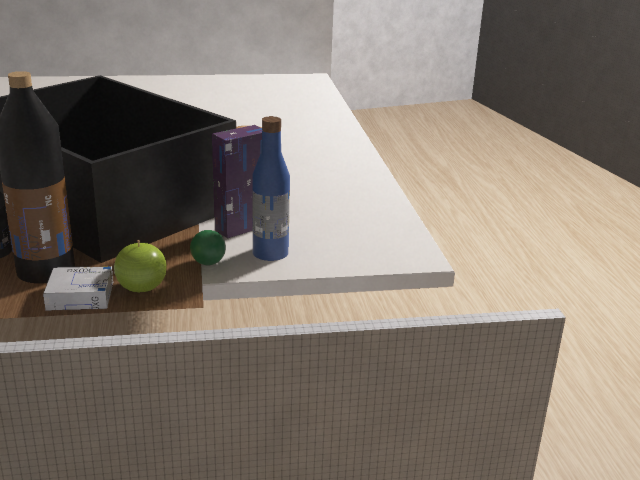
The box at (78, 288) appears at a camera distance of 1.15 metres.
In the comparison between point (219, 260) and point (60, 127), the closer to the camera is point (219, 260).
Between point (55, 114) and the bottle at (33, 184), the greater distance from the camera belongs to point (55, 114).
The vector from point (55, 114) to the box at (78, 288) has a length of 0.56 metres.
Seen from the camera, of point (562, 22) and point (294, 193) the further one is point (562, 22).
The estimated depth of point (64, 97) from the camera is 1.58 metres.
